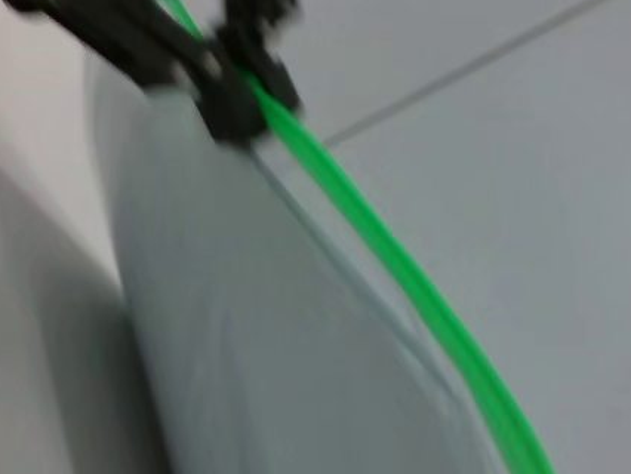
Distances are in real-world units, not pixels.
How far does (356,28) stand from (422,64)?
59 mm

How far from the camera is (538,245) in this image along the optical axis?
497 mm

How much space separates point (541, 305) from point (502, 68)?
0.500ft

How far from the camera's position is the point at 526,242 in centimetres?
50.0

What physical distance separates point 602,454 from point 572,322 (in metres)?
0.07

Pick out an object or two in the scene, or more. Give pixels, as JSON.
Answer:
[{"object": "bag", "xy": [270, 421]}, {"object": "zipper", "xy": [416, 304]}]

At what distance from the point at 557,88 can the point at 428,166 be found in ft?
0.29

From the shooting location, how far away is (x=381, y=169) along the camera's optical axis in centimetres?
54.4

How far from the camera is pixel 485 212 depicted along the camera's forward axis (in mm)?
514

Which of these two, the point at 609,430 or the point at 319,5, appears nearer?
the point at 609,430

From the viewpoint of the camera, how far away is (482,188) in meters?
0.52

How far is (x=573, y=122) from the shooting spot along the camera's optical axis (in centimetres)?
51.8

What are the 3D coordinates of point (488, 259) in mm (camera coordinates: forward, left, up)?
(503, -96, -13)

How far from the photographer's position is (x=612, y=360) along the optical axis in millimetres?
462

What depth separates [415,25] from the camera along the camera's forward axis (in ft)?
1.91

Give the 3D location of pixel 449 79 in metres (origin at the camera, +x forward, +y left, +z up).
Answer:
(0.558, -0.084, 0.098)
